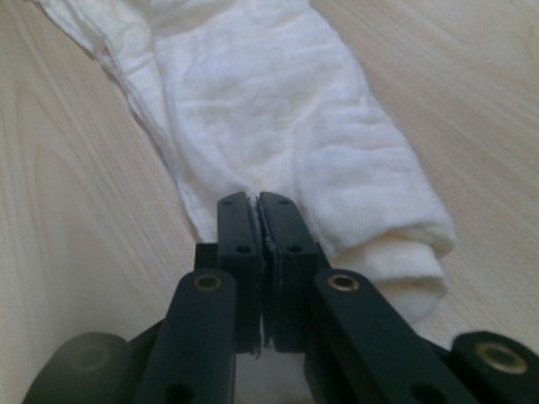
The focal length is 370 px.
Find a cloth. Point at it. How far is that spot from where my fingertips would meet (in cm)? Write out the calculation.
Where the fingertips would meet: pixel (248, 229), depth ~ 11.2 cm
Cloth: pixel (268, 101), depth ~ 11.3 cm
Forward = object depth - fingertip depth = 11.3 - 11.2 = 0.1 cm
Right of the fingertips ~ 0.6 cm
Down from the fingertips ~ -4.0 cm
Straight-line distance = sqrt(forward**2 + right**2 + down**2) = sqrt(0.1**2 + 0.6**2 + (-4.0)**2) = 4.0 cm
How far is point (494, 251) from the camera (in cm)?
10.3
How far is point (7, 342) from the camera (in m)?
0.116
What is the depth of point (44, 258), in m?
0.127
